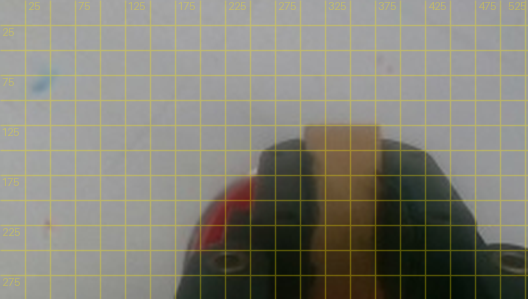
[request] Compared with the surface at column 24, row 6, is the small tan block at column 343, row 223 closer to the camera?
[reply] Yes.
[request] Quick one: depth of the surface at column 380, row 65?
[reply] 0.212 meters.
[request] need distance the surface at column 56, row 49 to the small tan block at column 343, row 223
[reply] 0.163 meters.
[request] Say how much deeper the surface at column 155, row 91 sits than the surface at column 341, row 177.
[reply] 0.108 meters.
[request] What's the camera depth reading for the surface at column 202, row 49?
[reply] 0.213 meters.
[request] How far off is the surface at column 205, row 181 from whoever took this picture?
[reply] 0.186 meters.
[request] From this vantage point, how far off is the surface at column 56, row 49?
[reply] 0.211 meters.
